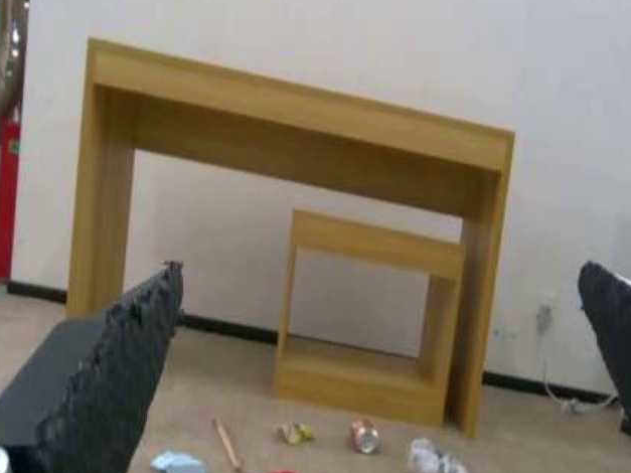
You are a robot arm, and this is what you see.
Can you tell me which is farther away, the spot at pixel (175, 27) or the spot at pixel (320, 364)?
spot at pixel (175, 27)
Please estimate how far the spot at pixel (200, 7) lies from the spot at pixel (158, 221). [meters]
0.70
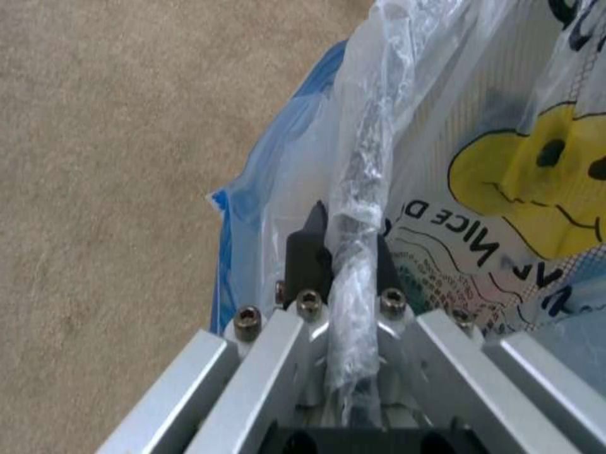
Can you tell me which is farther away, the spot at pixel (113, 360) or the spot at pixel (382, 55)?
spot at pixel (113, 360)
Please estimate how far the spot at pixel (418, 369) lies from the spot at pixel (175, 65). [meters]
0.46
